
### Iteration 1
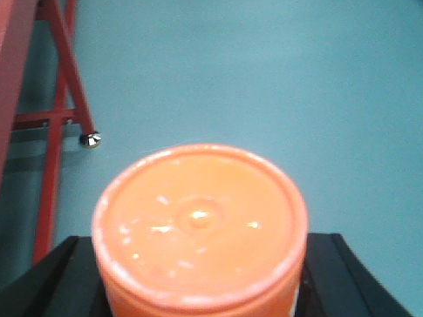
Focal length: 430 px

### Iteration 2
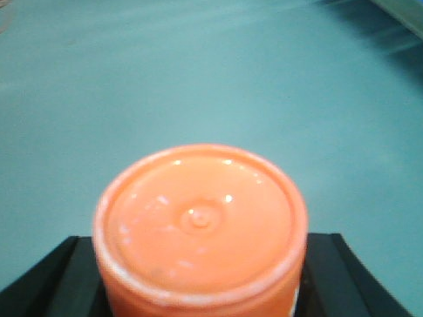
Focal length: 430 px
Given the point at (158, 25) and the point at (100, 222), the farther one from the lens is the point at (158, 25).
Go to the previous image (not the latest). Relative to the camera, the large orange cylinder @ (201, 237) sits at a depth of 11 centimetres.
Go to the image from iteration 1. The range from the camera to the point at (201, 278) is 10 centimetres.
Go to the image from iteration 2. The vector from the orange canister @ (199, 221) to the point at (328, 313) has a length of 3 centimetres.
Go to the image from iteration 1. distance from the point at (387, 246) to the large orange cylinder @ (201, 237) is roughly 134 centimetres
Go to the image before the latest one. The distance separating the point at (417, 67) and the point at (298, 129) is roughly 64 centimetres.
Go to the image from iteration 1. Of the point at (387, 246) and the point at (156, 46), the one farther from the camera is the point at (156, 46).
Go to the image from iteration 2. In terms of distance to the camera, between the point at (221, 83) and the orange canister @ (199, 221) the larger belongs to the point at (221, 83).
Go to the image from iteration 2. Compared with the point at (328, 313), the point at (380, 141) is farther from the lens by 149 centimetres.
